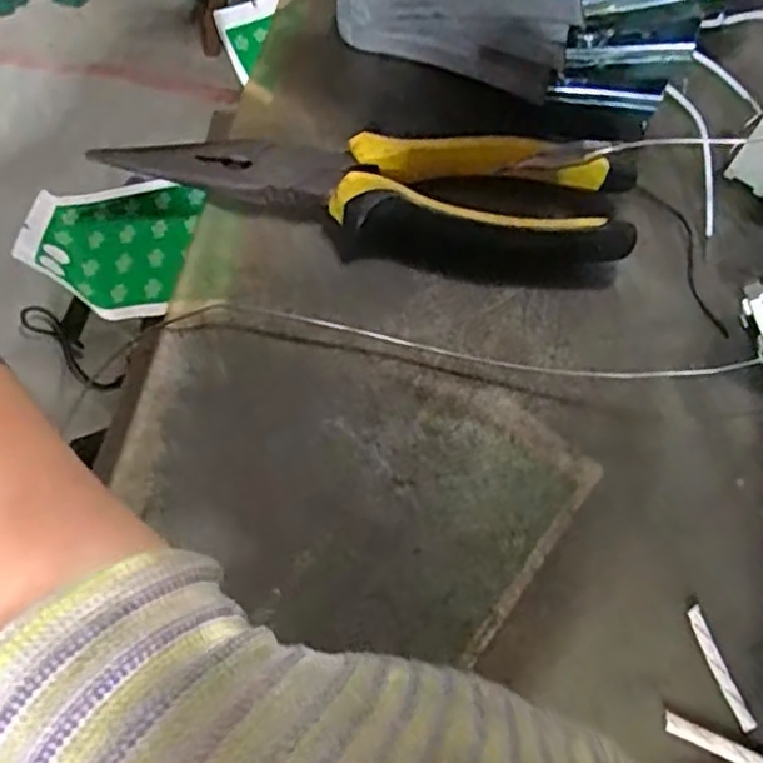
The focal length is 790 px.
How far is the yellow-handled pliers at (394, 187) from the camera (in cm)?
28.4
